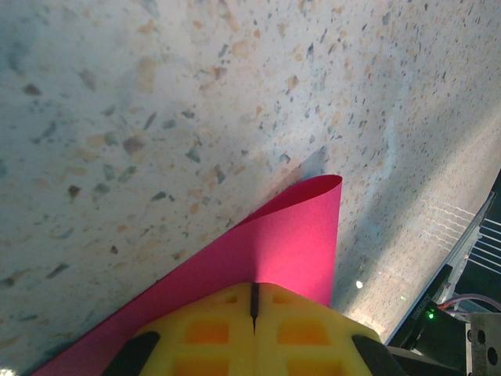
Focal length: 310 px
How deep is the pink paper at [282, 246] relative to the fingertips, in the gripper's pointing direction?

About 8mm.

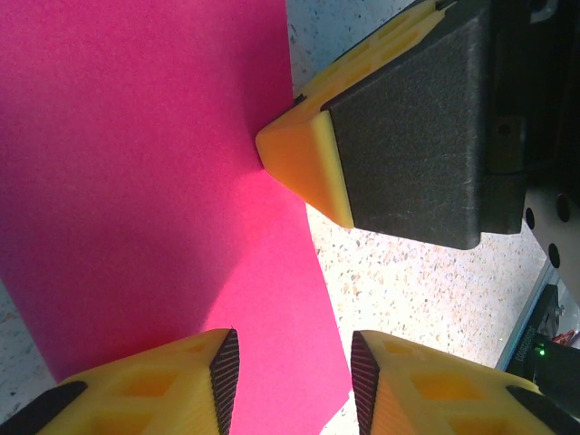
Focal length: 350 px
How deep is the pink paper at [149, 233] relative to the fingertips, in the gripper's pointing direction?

About 18mm.

